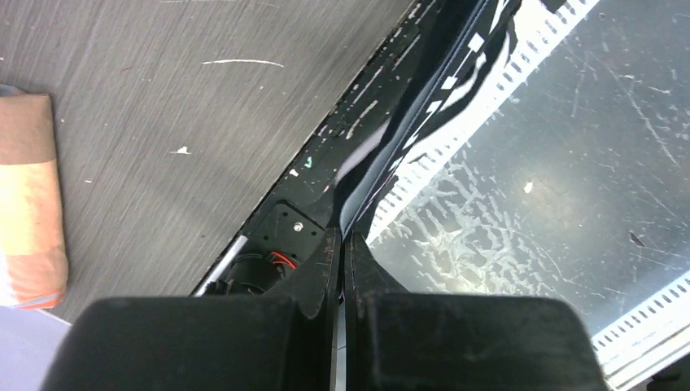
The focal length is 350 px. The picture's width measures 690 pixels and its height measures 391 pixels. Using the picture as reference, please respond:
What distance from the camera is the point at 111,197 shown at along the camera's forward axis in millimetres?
405

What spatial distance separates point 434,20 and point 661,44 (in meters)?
0.218

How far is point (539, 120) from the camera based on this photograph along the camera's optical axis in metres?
0.362

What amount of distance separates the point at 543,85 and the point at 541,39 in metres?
0.043

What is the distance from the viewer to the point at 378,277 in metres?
0.092

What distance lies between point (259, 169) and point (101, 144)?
0.571 ft

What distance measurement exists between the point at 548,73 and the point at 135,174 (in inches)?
17.73

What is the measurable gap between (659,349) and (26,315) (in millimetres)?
875

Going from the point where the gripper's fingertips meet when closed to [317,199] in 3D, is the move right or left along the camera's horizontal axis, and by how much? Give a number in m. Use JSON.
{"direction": "left", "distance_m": 0.028}

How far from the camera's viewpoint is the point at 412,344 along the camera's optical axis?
31mm

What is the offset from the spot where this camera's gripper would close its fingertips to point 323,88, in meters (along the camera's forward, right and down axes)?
(0.206, -0.019, -0.128)

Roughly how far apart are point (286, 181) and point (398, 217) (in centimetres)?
13.5

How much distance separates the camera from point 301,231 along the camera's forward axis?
41.3cm

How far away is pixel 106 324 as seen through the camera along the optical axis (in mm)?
33

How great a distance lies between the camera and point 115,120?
14.55 inches

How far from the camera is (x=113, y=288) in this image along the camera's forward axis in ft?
1.504

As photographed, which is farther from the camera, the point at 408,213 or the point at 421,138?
the point at 408,213

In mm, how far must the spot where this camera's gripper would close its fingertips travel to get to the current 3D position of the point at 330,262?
47

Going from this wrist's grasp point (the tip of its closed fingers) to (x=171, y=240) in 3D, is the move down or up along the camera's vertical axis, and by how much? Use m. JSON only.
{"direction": "down", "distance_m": 0.035}

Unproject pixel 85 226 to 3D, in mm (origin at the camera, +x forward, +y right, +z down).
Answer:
(421, -314, 34)

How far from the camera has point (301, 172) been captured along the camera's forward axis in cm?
39.1

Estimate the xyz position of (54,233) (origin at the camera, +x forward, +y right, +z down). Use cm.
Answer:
(39.7, -33.2, 4.1)

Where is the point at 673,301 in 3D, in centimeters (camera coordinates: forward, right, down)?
(44.8, 42.3, 13.4)

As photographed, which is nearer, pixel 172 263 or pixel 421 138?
pixel 421 138
